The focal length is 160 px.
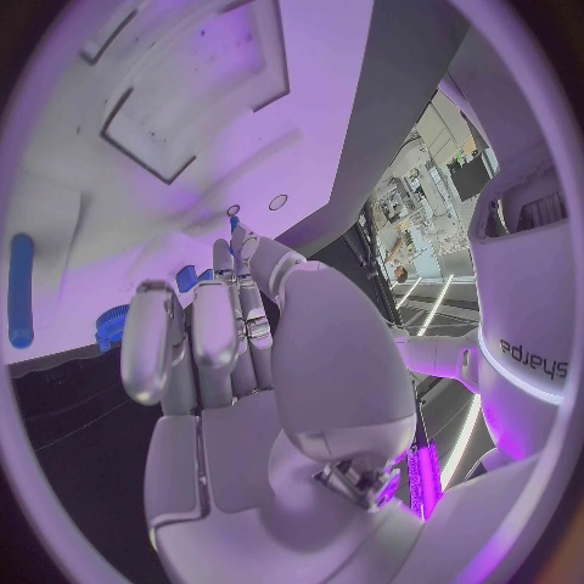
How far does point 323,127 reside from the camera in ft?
0.35

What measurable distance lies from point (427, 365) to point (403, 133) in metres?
0.45

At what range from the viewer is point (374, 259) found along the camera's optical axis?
66.3cm

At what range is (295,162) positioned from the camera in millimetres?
129

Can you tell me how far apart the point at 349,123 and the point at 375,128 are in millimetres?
50

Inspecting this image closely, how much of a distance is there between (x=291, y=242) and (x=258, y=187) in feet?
0.73

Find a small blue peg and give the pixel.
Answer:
[234,222]

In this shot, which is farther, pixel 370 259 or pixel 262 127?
pixel 370 259

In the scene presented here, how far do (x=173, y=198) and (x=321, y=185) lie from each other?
0.17 metres

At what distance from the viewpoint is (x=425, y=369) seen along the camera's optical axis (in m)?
0.35

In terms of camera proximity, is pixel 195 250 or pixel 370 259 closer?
pixel 195 250

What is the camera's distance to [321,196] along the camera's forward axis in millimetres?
226

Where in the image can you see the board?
(146, 146)

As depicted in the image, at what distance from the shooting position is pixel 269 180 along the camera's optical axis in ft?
0.43

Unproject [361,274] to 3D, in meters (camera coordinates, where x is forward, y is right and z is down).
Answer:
(0.697, 0.340, -0.063)

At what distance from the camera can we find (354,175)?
8.64 inches

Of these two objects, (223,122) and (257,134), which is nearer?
(223,122)

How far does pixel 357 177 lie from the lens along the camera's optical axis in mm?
227

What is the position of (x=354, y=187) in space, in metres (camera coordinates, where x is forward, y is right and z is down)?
(0.264, 0.125, -0.152)

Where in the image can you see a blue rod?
[20, 291]
